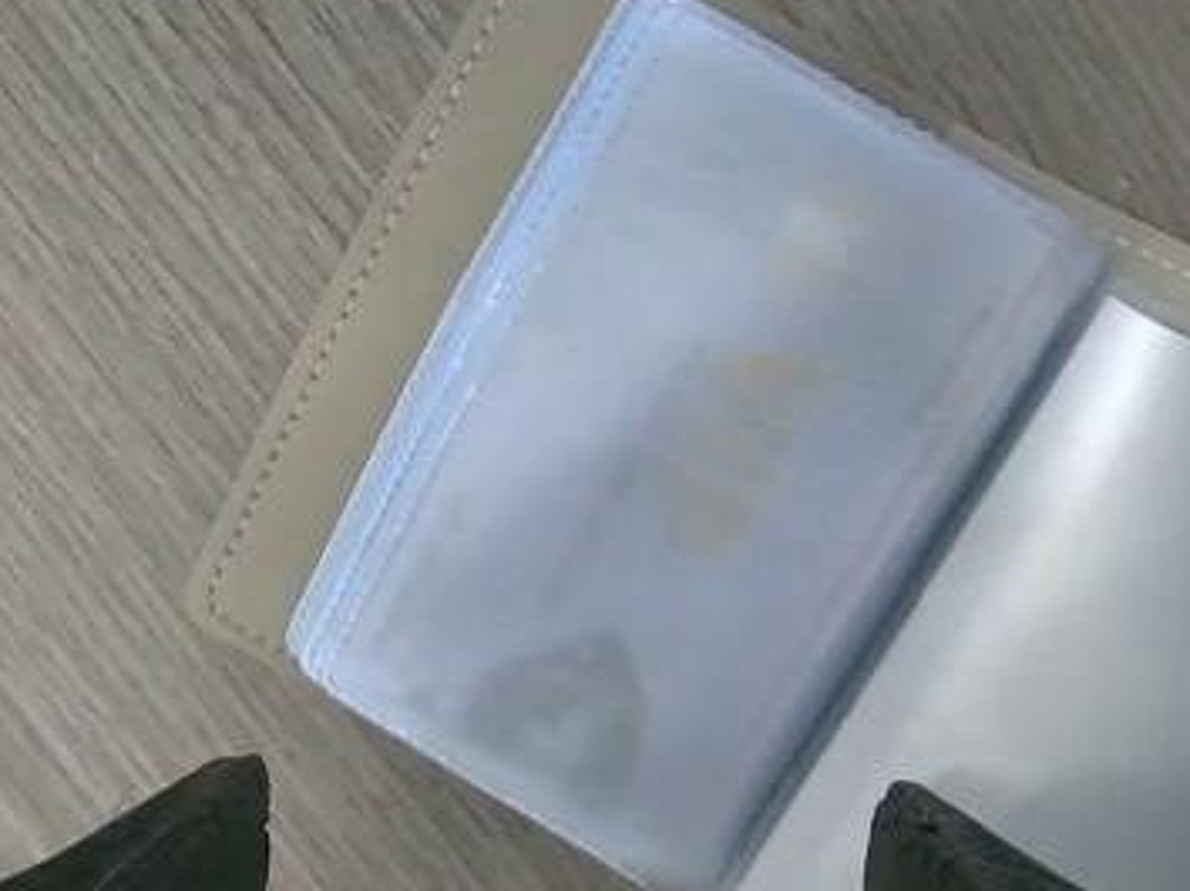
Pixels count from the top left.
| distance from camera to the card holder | 161mm |
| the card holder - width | 66mm |
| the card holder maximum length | 94mm |
